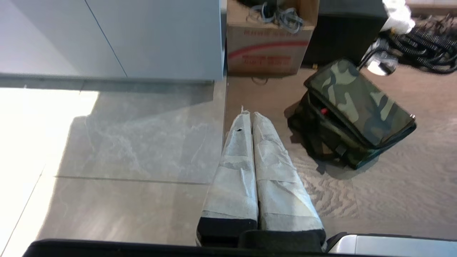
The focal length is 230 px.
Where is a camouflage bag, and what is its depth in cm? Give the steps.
Location: (351, 122)
Edge pixels: (308, 90), (381, 152)
Apparent span = sqrt((381 - 308)**2 + (152 - 90)**2) = 96 px
Real span ~ 27.9 cm
Distance = focal length * real span / apparent span = 230 * 27.9 / 96 = 66.8 cm
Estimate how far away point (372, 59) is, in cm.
100.1
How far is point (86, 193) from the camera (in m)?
0.720
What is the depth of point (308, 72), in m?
0.985
